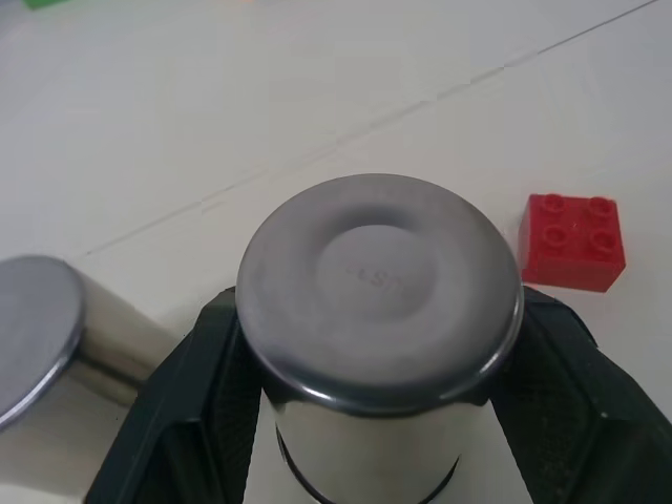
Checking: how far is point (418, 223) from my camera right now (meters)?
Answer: 0.076 meters
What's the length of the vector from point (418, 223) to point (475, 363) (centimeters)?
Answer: 2.7 centimeters
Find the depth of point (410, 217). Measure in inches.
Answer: 3.0 inches
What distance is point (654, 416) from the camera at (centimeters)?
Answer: 5.9 centimeters
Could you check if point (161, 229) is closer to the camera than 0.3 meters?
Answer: Yes
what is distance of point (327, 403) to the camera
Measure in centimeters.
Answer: 6.0 centimeters
